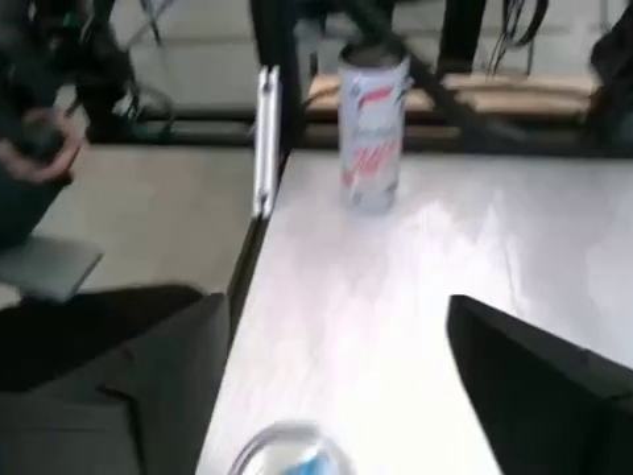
The spot at (x=158, y=420) is how far from the camera?

about 65 mm

Tell me the distance from the viewpoint to the spot at (x=133, y=379).

about 62 mm

Which sits further from the lens, the spot at (x=613, y=120) or the spot at (x=156, y=414)?

the spot at (x=613, y=120)

The spot at (x=439, y=108) — depth?

about 455 mm

Give the 3D distance separating the spot at (x=439, y=108) and the spot at (x=613, y=120).

about 176 mm

